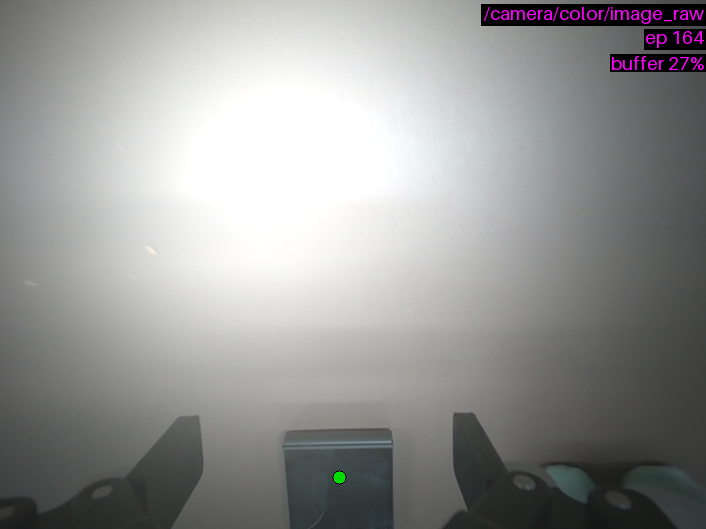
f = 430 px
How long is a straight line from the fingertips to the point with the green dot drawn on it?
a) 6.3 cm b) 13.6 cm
b
